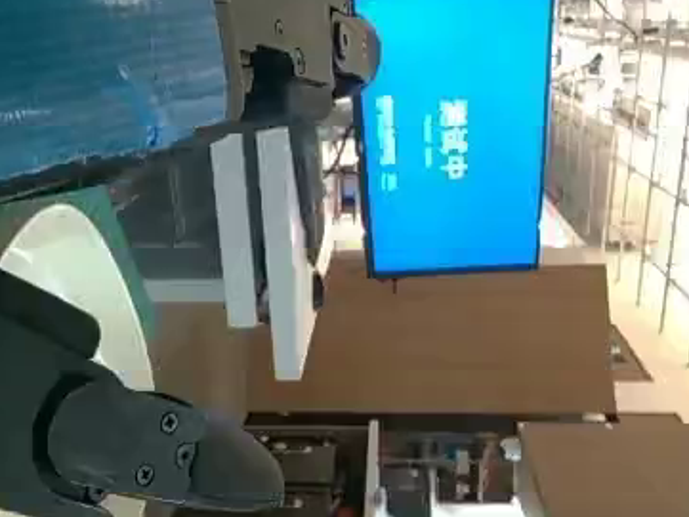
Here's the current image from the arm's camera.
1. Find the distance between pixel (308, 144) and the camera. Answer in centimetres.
Approx. 143.0 cm
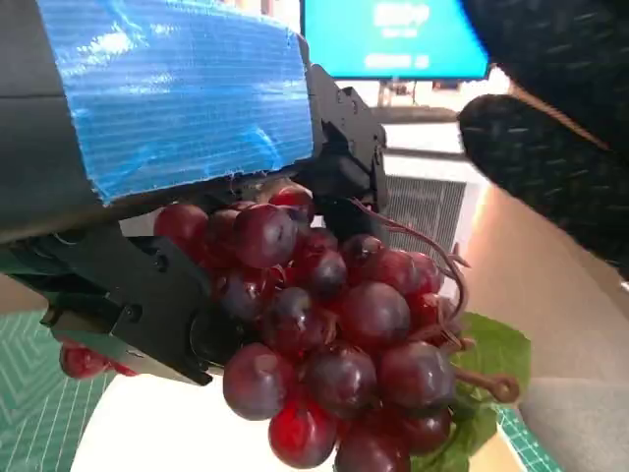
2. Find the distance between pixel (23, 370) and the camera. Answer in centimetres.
Approx. 31.9 cm
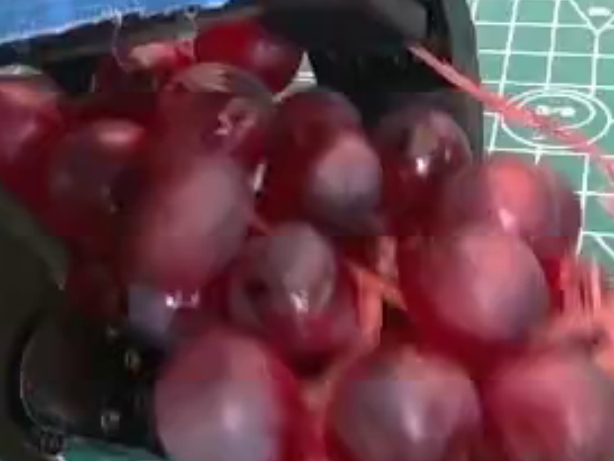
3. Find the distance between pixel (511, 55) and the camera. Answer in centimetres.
Approx. 20.0 cm
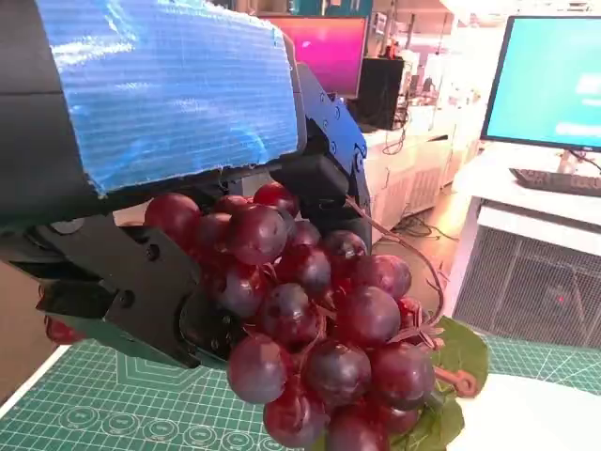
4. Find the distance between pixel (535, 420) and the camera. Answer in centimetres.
Approx. 29.1 cm
